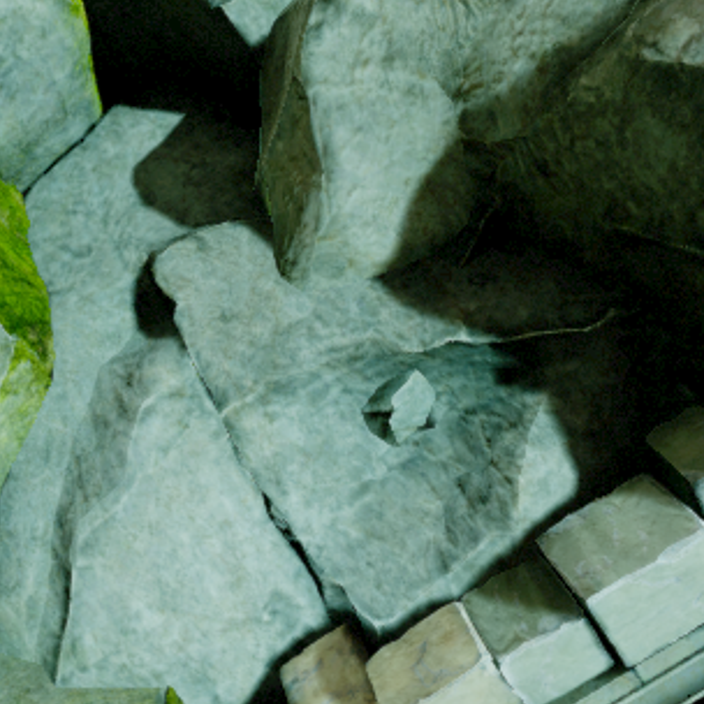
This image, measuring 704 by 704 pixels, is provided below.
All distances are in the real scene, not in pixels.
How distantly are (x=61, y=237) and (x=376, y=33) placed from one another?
7.67 ft

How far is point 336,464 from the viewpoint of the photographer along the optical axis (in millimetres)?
3229

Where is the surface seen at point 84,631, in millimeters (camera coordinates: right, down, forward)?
(-1211, 1266, 3190)

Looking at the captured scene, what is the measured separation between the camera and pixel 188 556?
125 inches

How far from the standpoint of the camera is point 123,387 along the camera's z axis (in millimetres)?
3489

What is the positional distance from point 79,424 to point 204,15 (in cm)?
226

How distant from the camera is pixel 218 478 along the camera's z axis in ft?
10.5

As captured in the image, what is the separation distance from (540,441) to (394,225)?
1.05 meters

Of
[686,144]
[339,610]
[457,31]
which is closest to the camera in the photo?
[686,144]

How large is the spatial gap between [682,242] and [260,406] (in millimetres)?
1729

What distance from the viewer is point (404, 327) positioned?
3021mm

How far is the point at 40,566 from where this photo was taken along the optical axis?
338 cm

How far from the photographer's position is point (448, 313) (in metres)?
2.94

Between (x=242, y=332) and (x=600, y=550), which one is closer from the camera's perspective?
(x=600, y=550)

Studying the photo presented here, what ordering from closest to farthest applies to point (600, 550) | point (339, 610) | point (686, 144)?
point (686, 144) → point (600, 550) → point (339, 610)

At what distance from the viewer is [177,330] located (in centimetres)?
366

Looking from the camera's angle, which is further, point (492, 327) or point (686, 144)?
point (492, 327)

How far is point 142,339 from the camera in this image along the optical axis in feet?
12.4

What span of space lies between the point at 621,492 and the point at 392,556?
938mm

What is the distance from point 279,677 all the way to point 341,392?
1341mm

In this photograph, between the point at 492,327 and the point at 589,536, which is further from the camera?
the point at 492,327

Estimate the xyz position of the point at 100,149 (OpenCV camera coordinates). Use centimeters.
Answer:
(-158, -124, 466)

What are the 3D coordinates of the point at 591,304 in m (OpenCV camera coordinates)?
(0.87, -0.16, 2.78)
